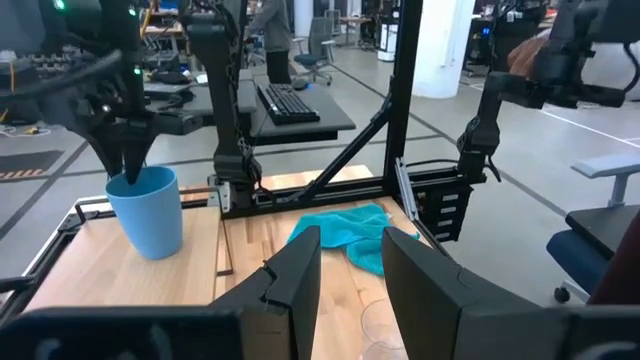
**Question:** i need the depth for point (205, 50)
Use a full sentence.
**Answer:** Measured from the camera, point (205, 50) is 561 mm away.

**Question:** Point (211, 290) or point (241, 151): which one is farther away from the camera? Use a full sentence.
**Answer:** When point (211, 290) and point (241, 151) are compared by camera distance, the farther is point (241, 151).

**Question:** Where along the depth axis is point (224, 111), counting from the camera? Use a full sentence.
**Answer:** The camera is separated from point (224, 111) by 626 mm.

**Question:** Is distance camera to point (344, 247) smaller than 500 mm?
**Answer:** Nope

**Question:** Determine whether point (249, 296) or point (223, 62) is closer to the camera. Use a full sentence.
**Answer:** From the camera's viewpoint, the closer of point (249, 296) and point (223, 62) is point (249, 296).

